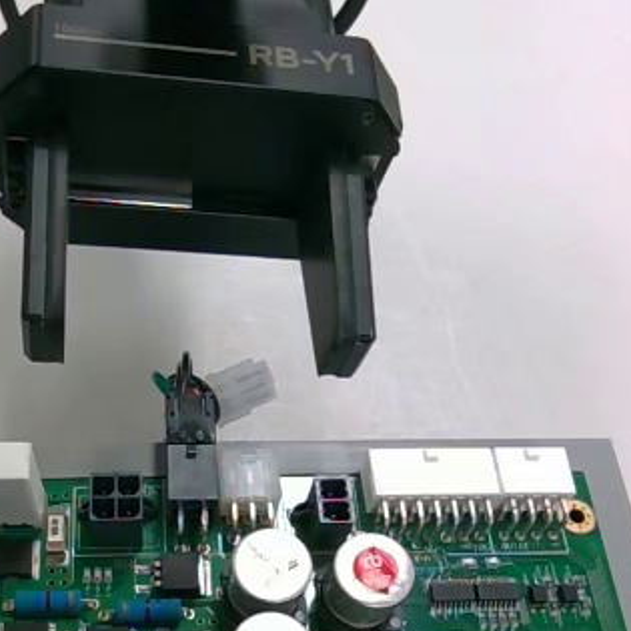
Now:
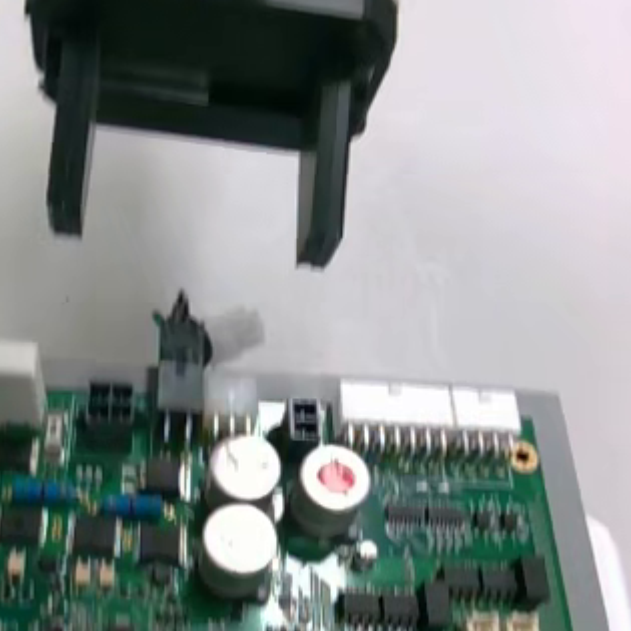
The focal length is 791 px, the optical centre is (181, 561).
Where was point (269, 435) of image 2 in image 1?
[294, 515]
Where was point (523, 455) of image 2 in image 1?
[578, 515]
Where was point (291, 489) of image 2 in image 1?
[323, 577]
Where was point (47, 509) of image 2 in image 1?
[54, 623]
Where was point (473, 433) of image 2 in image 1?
[522, 499]
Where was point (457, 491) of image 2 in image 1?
[508, 564]
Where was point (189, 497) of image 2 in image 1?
[210, 594]
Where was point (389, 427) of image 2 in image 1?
[428, 500]
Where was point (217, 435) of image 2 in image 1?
[237, 523]
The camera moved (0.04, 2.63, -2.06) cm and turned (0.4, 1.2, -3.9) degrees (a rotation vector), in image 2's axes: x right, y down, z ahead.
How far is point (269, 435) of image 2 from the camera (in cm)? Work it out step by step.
Same point in image 1: (294, 515)
Lens distortion: small
With the camera's turn undone = (294, 515) rotated by (-0.4, -1.2, 3.9) degrees = (280, 528)
Parallax in y = 528 - 435 = 93 px
Pixels from centre = 528 - 561 = -33 px
Depth = (focal length * move down - pixels from centre * move ahead) / parallax = (791 * 2.63 - (-33) * (-2.06)) / 93 = (2080.33 - 67.98) / 93 = 2012.35 / 93 = 21.6 cm
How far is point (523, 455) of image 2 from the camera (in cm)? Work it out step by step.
Same point in image 1: (578, 515)
Lens distortion: small
With the camera's turn undone = (578, 515) rotated by (-0.4, -1.2, 3.9) degrees = (559, 547)
Parallax in y = 547 - 455 = 92 px
Pixels from centre = 547 - 561 = -14 px
Depth = (focal length * move down - pixels from centre * move ahead) / parallax = (791 * 2.63 - (-14) * (-2.06)) / 92 = (2080.33 - 28.84) / 92 = 2051.49 / 92 = 22.3 cm
